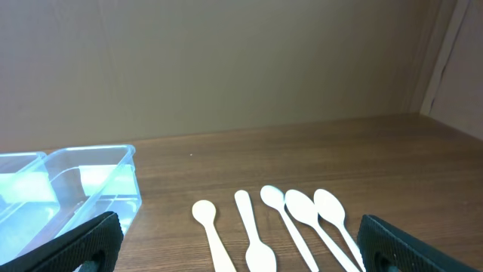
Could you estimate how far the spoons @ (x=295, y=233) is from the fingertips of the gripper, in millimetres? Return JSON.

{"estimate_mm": 257}

